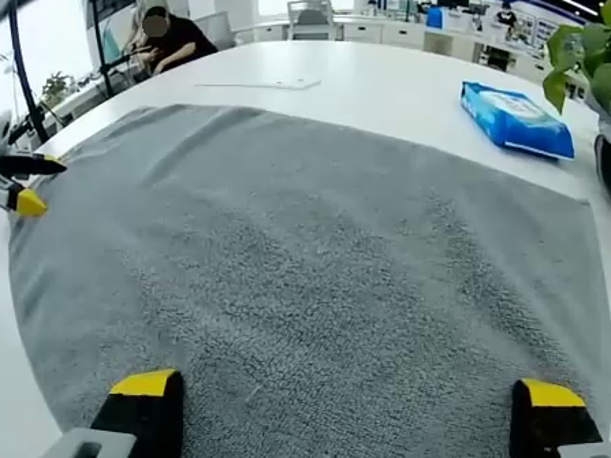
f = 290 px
Comparing how far the spot at (496, 38) and the spot at (108, 252) are from the camera, the farther is the spot at (496, 38).
The front-to-back separation from the spot at (187, 237) back to the spot at (481, 22) is 173.9 cm.
Between the spot at (239, 297) and the spot at (204, 412), the object deeper in the scene is the spot at (239, 297).
The actual distance between the spot at (187, 237) and the spot at (108, 252) is close to 6.9 cm.
Relative to the camera, the spot at (172, 382) sits at a depth of 9.9 cm.
